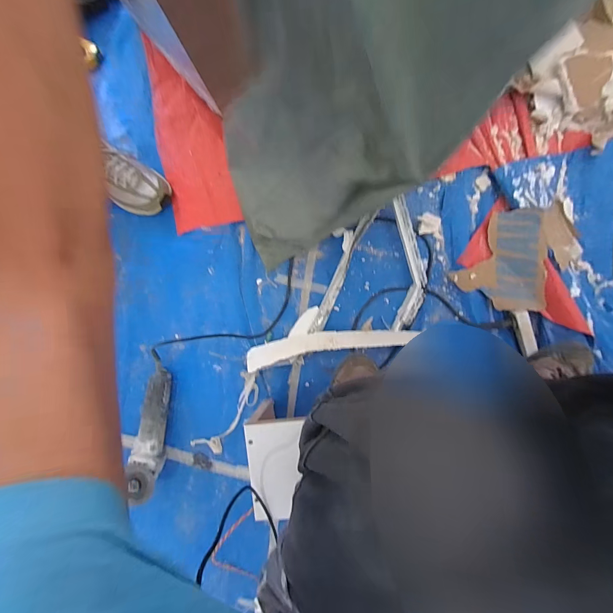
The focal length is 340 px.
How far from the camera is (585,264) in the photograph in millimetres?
728

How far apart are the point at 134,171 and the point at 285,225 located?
1.145 ft

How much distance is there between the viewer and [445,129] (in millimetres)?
387

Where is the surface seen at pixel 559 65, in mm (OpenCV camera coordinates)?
(469, -448, 644)

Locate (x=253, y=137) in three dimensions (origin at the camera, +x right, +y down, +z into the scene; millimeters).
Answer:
(-87, -275, 547)

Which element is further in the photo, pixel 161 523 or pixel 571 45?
pixel 161 523

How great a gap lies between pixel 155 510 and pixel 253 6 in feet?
3.232

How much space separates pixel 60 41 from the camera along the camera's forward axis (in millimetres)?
145

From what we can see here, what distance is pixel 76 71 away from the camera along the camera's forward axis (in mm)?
155

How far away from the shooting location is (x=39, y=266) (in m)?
0.149

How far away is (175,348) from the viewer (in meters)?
0.795

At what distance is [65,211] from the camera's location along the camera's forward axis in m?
0.157

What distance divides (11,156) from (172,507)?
2.959 feet

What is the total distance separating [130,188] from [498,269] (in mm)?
803

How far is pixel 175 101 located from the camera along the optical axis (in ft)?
2.506

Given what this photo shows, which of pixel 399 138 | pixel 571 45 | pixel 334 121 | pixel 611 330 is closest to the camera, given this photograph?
pixel 399 138

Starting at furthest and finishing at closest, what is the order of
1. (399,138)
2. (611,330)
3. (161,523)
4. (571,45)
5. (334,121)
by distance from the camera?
(161,523) → (611,330) → (571,45) → (334,121) → (399,138)

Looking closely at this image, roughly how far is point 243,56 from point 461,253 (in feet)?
1.861

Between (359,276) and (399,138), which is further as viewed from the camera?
(359,276)

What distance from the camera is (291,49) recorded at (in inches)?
14.54

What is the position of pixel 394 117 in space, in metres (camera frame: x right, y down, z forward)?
(0.092, -0.200, 0.361)

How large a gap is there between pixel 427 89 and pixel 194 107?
0.620 m

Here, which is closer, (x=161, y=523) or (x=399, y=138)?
(x=399, y=138)
